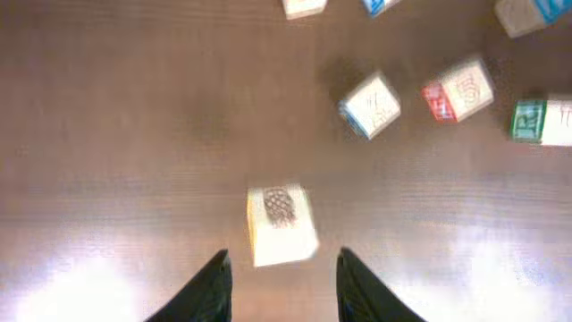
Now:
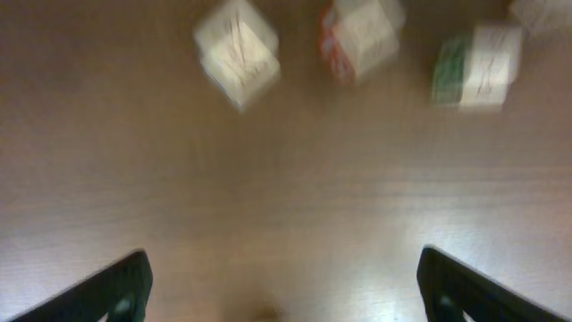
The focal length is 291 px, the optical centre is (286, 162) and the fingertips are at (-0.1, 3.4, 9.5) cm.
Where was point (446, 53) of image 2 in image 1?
[522, 108]
